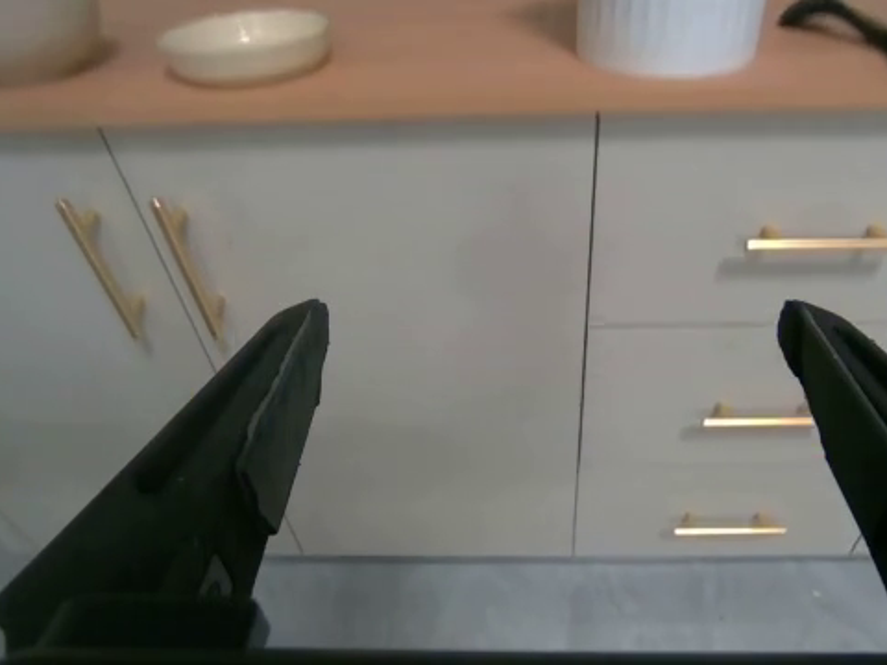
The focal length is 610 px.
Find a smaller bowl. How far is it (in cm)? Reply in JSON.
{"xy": [246, 47], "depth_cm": 41.8}
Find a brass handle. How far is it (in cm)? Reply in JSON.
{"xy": [82, 222], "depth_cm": 49.2}
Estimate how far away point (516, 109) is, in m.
0.412
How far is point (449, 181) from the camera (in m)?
0.465
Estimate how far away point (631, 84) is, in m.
0.409
